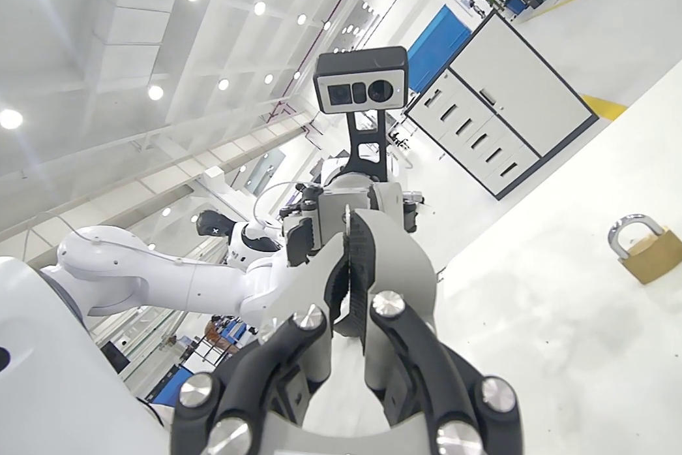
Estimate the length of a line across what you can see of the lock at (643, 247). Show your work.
Real size ≈ 4.2 cm
Endpoints: (624, 267), (663, 227)
Size in pixels = sqrt((663 - 624)^2 + (267 - 227)^2) = 56 px
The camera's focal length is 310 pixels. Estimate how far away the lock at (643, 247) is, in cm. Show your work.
Distance = focal length * real size / size in pixels = 310 * 4.2 / 56 = 23.2 cm
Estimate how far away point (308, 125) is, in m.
5.89
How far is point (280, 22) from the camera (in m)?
5.22
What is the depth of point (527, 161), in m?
1.95
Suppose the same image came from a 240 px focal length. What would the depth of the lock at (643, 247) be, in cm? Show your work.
Distance = focal length * real size / size in pixels = 240 * 4.2 / 56 = 18.0 cm
